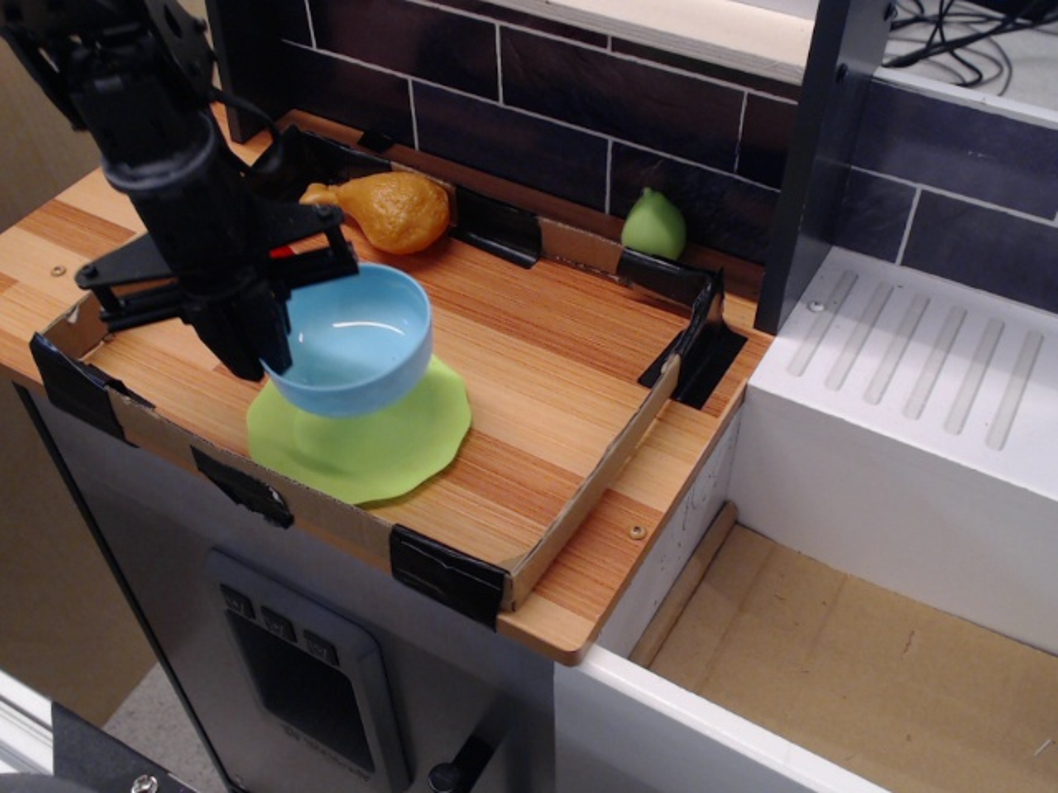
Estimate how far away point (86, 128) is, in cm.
33.4
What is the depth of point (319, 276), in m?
0.400
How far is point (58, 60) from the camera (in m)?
0.324
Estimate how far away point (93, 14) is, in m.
0.269
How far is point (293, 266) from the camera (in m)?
0.396
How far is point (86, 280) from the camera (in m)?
0.379
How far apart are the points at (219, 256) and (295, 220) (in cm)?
3.2
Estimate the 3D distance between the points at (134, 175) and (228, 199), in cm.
3.7
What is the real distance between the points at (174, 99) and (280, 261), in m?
0.086
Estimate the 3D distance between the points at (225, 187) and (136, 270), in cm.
4.9
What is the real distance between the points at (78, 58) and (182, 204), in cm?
5.7
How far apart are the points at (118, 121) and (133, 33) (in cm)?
3.7
